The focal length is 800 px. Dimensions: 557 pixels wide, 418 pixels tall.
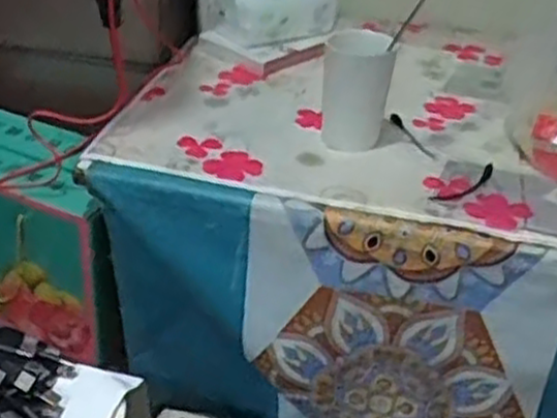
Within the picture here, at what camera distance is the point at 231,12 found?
108.7 cm

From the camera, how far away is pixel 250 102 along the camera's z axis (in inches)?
39.58

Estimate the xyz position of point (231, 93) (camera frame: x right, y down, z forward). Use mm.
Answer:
(-58, -144, 1007)

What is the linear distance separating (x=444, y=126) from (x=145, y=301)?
16.66 inches

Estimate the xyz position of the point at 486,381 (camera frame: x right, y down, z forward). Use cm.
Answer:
(22.0, 18.3, 87.3)

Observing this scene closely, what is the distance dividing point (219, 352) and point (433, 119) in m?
0.396

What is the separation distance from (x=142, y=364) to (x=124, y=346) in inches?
1.44

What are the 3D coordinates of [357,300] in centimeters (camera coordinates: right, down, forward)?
(8.2, 9.6, 85.2)

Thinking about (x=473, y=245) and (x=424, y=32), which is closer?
(x=473, y=245)

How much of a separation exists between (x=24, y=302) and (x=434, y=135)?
1.835 feet

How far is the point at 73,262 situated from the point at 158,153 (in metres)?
0.173

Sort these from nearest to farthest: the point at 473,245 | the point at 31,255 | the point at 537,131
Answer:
the point at 473,245 → the point at 537,131 → the point at 31,255

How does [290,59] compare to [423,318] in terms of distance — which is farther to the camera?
[290,59]

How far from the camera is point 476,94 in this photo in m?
1.078

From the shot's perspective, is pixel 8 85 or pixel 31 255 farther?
pixel 8 85

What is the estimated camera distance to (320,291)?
2.814ft

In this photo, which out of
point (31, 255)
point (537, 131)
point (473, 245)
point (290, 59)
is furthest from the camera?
point (290, 59)

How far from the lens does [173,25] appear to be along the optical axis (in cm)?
114.2

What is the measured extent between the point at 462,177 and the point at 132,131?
1.211 ft

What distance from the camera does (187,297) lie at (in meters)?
0.966

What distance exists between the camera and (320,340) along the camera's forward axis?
882 mm

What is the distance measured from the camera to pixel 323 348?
88.3 centimetres

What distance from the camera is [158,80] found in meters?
1.016
